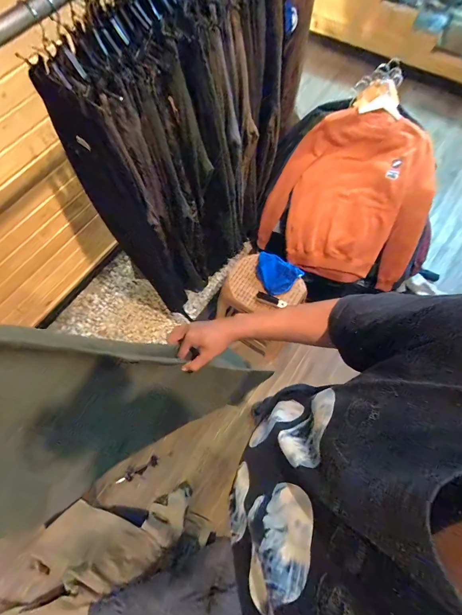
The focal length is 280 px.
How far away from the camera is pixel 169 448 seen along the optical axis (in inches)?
53.98

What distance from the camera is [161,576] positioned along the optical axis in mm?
1156

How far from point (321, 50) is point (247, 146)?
131.2cm

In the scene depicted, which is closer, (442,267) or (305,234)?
(305,234)

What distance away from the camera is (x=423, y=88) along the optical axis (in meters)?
1.591

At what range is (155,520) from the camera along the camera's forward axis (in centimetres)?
125.6

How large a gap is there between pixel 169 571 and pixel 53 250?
1447 mm

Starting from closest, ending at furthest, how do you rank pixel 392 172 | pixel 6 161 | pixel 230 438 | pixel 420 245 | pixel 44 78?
pixel 44 78
pixel 6 161
pixel 392 172
pixel 420 245
pixel 230 438

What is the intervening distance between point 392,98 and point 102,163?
3.645 feet

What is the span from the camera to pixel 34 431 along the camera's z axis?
355mm

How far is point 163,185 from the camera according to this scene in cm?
80.9

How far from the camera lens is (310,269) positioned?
4.246ft

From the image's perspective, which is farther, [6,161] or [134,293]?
[134,293]

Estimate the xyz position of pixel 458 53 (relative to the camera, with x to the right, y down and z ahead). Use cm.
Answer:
(149.6, -167.4, 187.2)

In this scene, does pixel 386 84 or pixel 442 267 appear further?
pixel 442 267

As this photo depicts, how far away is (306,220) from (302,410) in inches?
38.63

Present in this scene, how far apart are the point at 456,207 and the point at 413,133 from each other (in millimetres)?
966

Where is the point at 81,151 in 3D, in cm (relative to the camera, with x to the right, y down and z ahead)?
(-35.7, -37.3, 68.0)

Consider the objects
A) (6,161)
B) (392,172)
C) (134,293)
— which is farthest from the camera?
(134,293)

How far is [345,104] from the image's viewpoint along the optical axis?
50.21 inches

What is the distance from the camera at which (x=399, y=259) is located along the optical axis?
1.284 m

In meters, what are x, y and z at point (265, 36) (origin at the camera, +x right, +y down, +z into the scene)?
(0.100, -0.795, 0.834)

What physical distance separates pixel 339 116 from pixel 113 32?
34.39 inches
